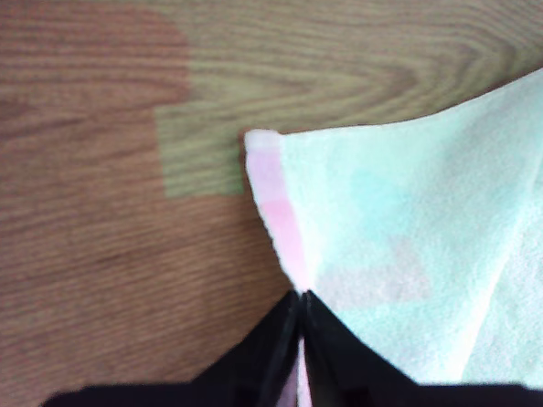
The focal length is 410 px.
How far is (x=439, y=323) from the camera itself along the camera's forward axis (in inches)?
6.66

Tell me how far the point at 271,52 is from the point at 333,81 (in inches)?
1.07

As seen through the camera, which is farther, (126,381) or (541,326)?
(541,326)

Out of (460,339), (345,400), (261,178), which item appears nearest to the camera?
(345,400)

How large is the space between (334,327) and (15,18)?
130mm

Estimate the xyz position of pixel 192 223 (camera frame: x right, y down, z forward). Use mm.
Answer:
(-27, 7, 144)

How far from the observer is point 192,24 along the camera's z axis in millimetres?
146

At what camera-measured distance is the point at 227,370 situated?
8.4 cm

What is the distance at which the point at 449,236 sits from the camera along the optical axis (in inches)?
6.89

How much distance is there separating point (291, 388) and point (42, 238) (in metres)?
0.086

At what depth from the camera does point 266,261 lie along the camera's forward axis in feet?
0.500

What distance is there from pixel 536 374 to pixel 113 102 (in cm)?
21.6

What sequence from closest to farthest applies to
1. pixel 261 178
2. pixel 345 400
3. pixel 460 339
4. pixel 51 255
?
pixel 345 400 → pixel 51 255 → pixel 261 178 → pixel 460 339

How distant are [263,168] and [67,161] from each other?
2.49 inches

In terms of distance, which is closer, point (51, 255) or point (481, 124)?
point (51, 255)

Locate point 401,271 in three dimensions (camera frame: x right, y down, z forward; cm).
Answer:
(5.3, 2.8, 16.7)

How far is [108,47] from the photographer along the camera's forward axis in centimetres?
13.7

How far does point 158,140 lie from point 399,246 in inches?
4.04

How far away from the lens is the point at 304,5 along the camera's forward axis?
0.161 metres

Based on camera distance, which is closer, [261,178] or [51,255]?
[51,255]

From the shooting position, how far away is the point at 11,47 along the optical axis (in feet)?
0.419

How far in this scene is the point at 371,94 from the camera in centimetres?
17.0

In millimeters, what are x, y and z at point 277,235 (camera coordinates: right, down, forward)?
(2, 12, 149)
